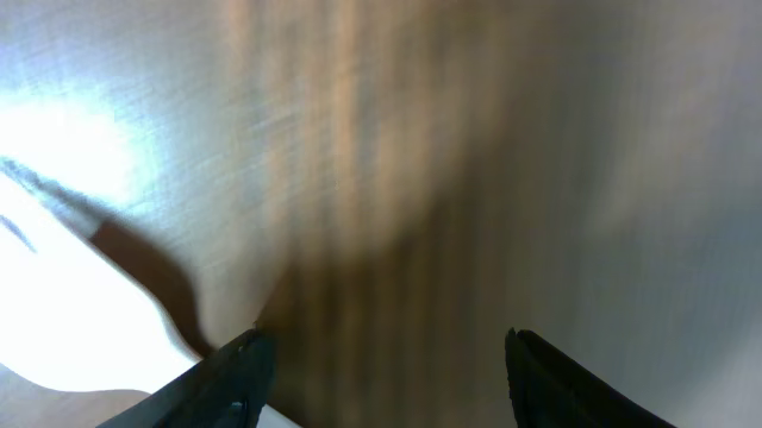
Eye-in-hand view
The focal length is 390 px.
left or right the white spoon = Left
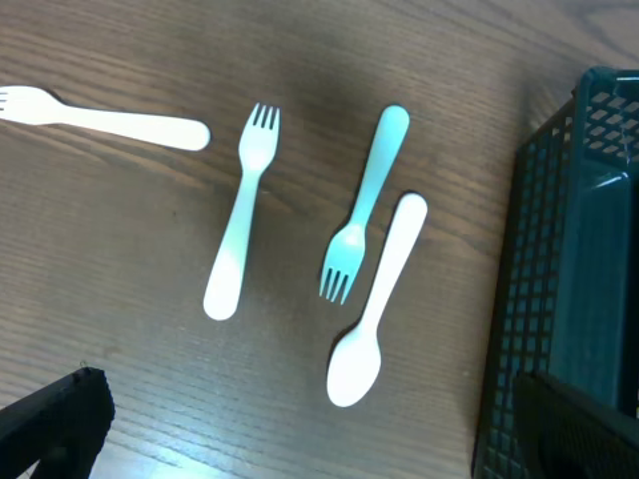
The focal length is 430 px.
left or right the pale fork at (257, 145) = Left
